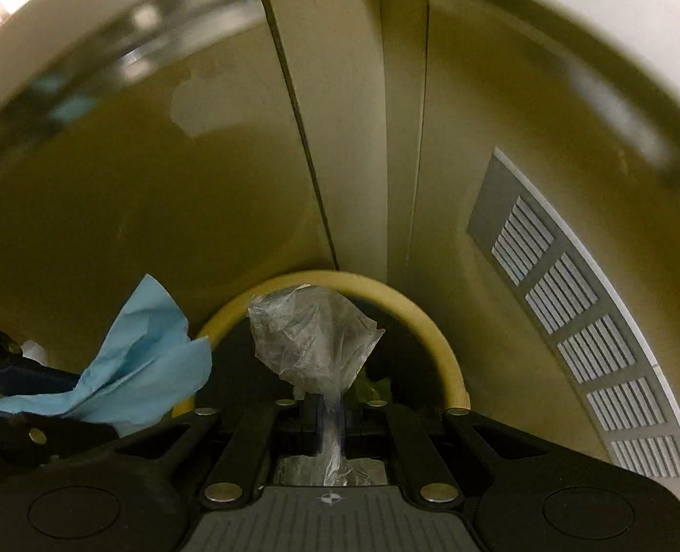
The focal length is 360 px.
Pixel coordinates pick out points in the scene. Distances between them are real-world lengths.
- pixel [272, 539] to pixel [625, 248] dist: 0.158m.
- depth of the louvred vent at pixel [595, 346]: 0.162m.
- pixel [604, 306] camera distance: 0.145m.
